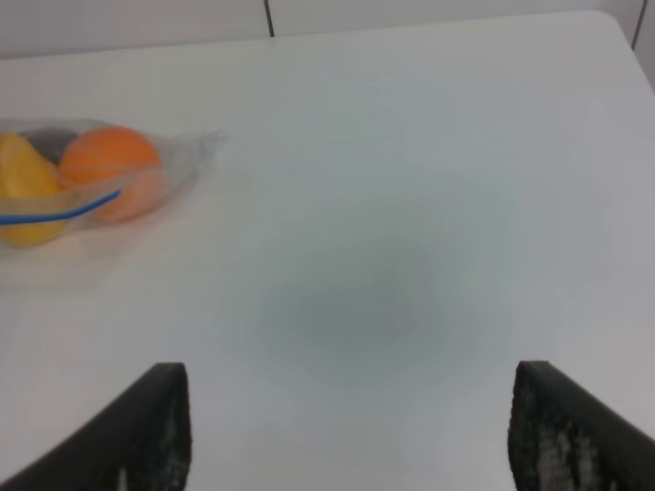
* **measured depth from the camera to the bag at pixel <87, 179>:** 48.6 cm
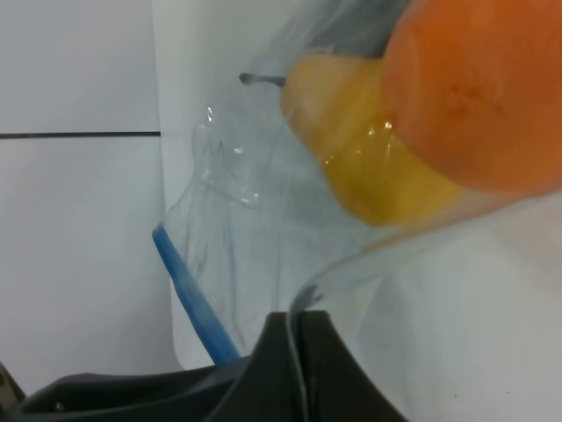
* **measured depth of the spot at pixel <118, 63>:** 69.6 cm
